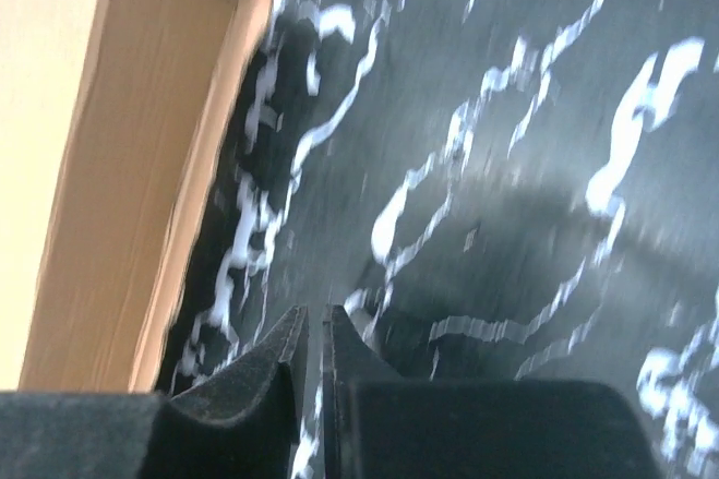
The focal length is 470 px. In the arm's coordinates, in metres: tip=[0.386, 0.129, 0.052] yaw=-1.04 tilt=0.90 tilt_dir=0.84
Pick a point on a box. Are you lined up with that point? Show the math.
Box: pixel (175, 40)
Going straight down, the gripper lands at: (349, 302)
Offset right in the picture ≈ -0.048 m
Offset up in the picture ≈ 0.092 m
Picture right, in the arm's axes = (cos(yaw), sin(yaw)) = (cos(-1.04), sin(-1.04)) = (0.506, -0.862)
Picture up, in the arm's axes = (-sin(yaw), cos(yaw)) = (0.862, 0.506)
Move = offset right × picture right + offset up × picture up = -0.048 × (0.506, -0.862) + 0.092 × (0.862, 0.506) = (0.055, 0.088) m
New position = tip + move = (0.386, 0.129) + (0.055, 0.088) = (0.441, 0.217) m
Distance to move = √(0.055² + 0.088²) = 0.104 m
Lined up (within 0.02 m)? 0.104 ≥ 0.02, so no
